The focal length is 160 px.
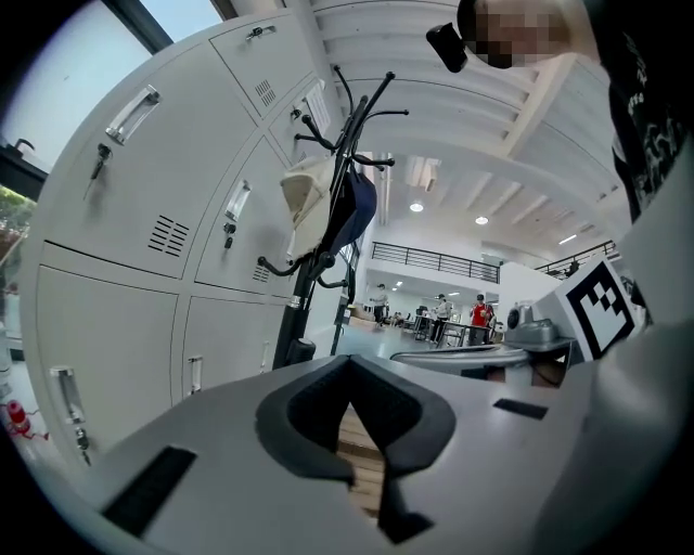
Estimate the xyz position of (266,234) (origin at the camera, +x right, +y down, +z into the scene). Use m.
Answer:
(-0.242, -0.131, 0.459)

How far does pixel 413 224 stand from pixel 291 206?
640.9 cm

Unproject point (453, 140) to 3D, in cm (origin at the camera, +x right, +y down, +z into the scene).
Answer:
(102.3, -131.1, 111.2)

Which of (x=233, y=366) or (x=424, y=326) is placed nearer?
(x=233, y=366)

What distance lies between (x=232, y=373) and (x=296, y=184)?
1.786 feet

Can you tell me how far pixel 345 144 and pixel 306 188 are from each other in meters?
0.183

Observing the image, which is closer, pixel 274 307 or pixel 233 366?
pixel 233 366

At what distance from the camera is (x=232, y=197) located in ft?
1.035

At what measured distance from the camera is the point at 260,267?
0.466 m

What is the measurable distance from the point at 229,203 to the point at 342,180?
0.266m

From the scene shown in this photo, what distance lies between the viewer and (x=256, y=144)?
0.322 m

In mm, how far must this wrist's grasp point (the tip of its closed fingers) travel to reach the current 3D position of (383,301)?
5232

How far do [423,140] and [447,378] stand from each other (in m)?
1.902

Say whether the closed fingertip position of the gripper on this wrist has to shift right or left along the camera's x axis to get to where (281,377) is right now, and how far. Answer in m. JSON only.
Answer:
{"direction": "left", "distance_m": 0.041}

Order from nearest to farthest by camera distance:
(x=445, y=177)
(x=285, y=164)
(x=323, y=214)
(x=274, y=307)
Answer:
(x=323, y=214)
(x=285, y=164)
(x=274, y=307)
(x=445, y=177)

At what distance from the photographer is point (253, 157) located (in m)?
0.330

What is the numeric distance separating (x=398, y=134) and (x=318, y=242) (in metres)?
1.679

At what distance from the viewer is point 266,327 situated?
1.764ft

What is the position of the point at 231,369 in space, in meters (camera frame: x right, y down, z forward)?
(-0.337, 0.269, 0.386)

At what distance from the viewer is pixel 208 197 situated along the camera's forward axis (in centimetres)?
25.8

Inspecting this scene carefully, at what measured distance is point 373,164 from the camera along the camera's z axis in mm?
361

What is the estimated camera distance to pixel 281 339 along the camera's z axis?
293 millimetres

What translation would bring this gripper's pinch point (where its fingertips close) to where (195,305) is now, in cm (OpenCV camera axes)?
(-33.1, 0.5, 16.5)

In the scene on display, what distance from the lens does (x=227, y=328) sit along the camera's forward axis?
369 millimetres

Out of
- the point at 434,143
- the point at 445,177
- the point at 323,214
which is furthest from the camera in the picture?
the point at 445,177

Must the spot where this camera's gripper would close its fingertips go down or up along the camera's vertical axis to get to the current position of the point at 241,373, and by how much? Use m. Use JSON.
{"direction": "down", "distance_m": 0.254}

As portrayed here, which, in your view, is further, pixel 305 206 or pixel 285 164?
pixel 285 164
